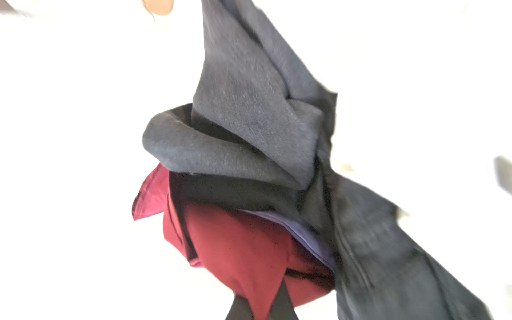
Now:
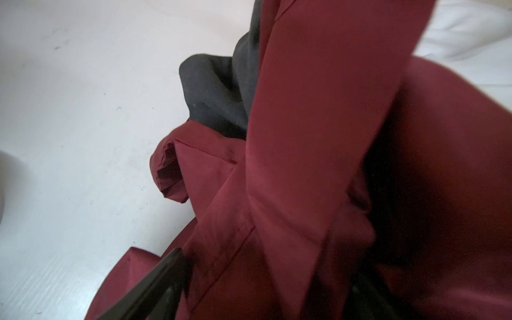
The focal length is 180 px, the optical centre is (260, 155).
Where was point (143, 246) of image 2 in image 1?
out of view
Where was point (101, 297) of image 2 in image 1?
out of view
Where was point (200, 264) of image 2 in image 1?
moved
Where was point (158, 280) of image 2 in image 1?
on the gripper
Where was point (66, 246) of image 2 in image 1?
out of view
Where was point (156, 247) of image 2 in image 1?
out of view
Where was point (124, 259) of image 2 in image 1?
out of view
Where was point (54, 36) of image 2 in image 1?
out of view
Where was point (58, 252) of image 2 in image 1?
out of view
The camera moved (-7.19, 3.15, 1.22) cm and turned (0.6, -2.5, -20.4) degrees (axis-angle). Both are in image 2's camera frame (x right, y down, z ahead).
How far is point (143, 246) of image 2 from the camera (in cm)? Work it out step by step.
Match in image 1: out of view, so can't triangulate
Depth by eye: about 20.0 cm
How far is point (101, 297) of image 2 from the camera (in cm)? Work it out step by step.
Match in image 1: out of view, so can't triangulate
Depth by eye: about 17.1 cm
